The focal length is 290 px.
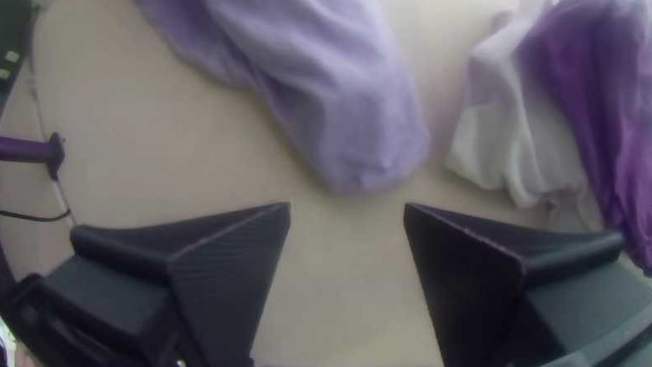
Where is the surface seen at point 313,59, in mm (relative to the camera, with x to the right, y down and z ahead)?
(-9, -81, 175)

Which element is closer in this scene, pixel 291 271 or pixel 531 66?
pixel 531 66

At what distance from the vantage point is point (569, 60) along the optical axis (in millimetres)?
129

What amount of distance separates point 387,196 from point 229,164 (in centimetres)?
14.4

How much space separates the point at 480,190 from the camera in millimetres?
241

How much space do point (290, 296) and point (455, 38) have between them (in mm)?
296

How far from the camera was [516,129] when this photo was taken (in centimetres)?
17.2

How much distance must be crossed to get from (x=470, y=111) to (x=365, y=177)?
9.8 centimetres

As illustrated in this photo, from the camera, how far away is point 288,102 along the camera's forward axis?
0.204 m

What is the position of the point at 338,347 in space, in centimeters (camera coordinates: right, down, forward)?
(0.9, 16.9, 25.8)

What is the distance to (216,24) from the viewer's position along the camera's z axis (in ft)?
0.755

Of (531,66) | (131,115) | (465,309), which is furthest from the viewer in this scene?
(131,115)

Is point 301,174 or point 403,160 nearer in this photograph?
point 403,160

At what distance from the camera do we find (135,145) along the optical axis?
254 mm

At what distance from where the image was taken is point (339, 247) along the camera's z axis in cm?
25.0

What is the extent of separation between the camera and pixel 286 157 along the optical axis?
24.7 centimetres

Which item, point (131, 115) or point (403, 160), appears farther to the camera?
point (131, 115)

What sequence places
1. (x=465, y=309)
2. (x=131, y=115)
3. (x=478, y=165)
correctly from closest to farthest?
(x=465, y=309) < (x=478, y=165) < (x=131, y=115)

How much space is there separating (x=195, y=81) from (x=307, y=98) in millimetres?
136

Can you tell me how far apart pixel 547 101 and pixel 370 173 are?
14.6cm

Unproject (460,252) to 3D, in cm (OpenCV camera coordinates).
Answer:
(3.3, 1.8, 6.4)

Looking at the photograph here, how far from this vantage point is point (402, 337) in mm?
254

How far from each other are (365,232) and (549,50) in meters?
0.207
